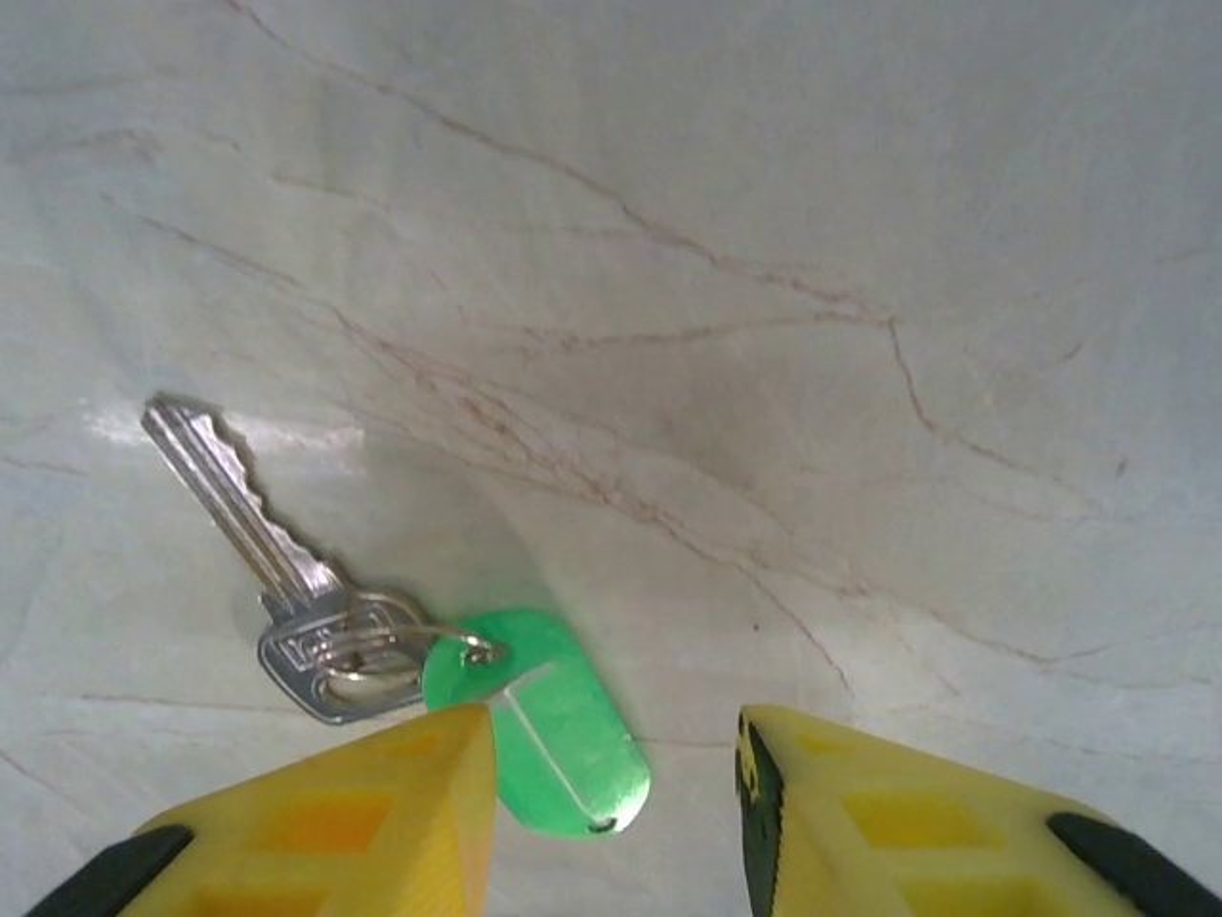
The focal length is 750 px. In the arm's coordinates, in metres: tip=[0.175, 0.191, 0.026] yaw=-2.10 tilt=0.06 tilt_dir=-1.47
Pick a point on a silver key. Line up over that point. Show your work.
Silver key: at (268, 554)
Spot straight below the gripper: (607, 658)
Offset right in the picture ≈ -0.045 m
Offset up in the picture ≈ 0.019 m
Picture right, in the arm's axes = (cos(yaw), sin(yaw)) = (cos(-2.10), sin(-2.10)) = (-0.505, -0.863)
Picture up, in the arm's axes = (-sin(yaw), cos(yaw)) = (0.863, -0.505)
Move = offset right × picture right + offset up × picture up = -0.045 × (-0.505, -0.863) + 0.019 × (0.863, -0.505) = (0.039, 0.029) m
New position = tip + move = (0.175, 0.191) + (0.039, 0.029) = (0.214, 0.220) m
Length of the move = √(0.039² + 0.029²) = 0.049 m
Lined up to begin with (within 0.02 m)? 0.049 ≥ 0.02, so no
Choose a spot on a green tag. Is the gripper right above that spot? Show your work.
Green tag: at (545, 717)
Spot straight below the gripper: (607, 658)
Offset right in the picture ≈ -0.009 m
Offset up in the picture ≈ -0.006 m
Picture right, in the arm's axes = (cos(yaw), sin(yaw)) = (cos(-2.10), sin(-2.10)) = (-0.505, -0.863)
Picture up, in the arm's axes = (-sin(yaw), cos(yaw)) = (0.863, -0.505)
Move = offset right × picture right + offset up × picture up = -0.009 × (-0.505, -0.863) + (-0.006) × (0.863, -0.505) = (-0.001, 0.011) m
New position = tip + move = (0.175, 0.191) + (-0.001, 0.011) = (0.174, 0.202) m
Length of the move = √((-0.001)² + 0.011²) = 0.011 m
Lined up (within 0.02 m)? 0.011 < 0.02, so yes
